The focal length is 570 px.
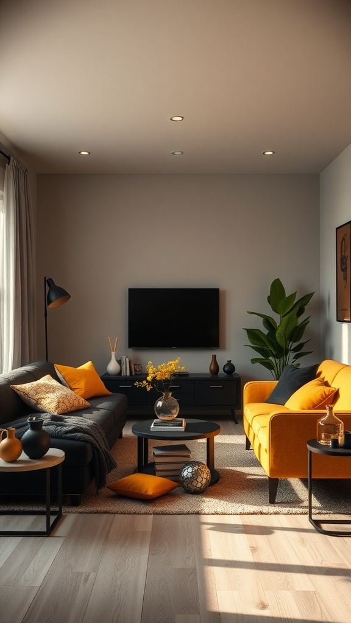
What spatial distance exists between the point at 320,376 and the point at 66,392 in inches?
79.9

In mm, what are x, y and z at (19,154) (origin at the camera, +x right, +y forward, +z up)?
(-1590, 5781, 1602)

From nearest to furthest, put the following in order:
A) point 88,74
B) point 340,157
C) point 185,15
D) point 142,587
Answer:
point 142,587, point 185,15, point 88,74, point 340,157

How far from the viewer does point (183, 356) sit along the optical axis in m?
6.56

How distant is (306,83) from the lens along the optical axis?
396 centimetres

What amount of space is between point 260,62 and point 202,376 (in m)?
3.50

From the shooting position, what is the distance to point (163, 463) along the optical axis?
395 centimetres

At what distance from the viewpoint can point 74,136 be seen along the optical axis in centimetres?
516

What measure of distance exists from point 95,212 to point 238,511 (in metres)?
4.17

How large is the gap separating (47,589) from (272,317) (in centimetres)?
442

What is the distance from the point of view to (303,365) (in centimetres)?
658

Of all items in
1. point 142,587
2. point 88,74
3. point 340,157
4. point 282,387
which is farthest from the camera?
point 340,157

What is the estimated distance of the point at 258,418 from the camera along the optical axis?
418 centimetres

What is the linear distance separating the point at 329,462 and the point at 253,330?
2737mm

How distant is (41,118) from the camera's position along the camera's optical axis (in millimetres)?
4715

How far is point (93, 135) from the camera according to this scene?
5137 mm

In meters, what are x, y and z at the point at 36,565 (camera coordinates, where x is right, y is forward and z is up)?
(-0.66, 2.67, -1.20)

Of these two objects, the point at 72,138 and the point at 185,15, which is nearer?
the point at 185,15

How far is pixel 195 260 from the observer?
656 cm

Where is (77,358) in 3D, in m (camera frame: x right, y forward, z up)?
(-1.14, 6.58, -0.54)

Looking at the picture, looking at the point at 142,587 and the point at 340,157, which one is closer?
the point at 142,587

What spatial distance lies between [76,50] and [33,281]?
297 cm

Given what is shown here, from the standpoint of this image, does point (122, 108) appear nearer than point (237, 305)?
Yes
